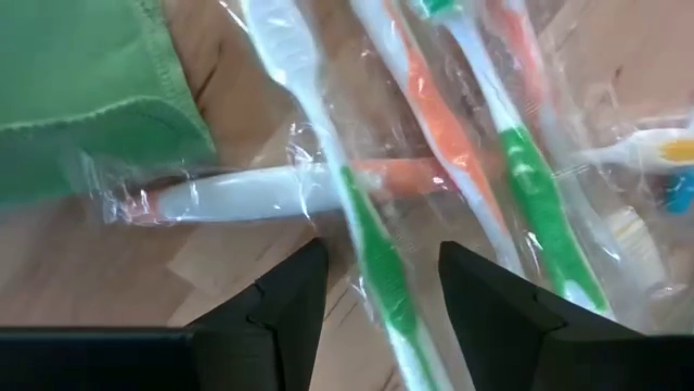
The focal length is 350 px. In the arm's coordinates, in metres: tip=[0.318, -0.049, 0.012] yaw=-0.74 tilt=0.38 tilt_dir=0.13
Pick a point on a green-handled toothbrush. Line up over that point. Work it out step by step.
Green-handled toothbrush: pixel (373, 244)
Spot straight below the gripper: (381, 259)
Gap right in the picture ≈ -0.007 m
Gap up in the picture ≈ 0.008 m
Picture right, in the arm's axes = (cos(yaw), sin(yaw)) = (cos(-0.74), sin(-0.74)) = (0.738, -0.674)
Picture up, in the arm's axes = (-sin(yaw), cos(yaw)) = (0.674, 0.738)
Move = gap right × picture right + gap up × picture up = -0.007 × (0.738, -0.674) + 0.008 × (0.674, 0.738) = (0.000, 0.011) m
Target = tip + move = (0.318, -0.049) + (0.000, 0.011) = (0.318, -0.038) m
Distance to move = √(0.000² + 0.011²) = 0.011 m
Lined up before moving (within 0.02 m)? 0.011 < 0.02, so yes
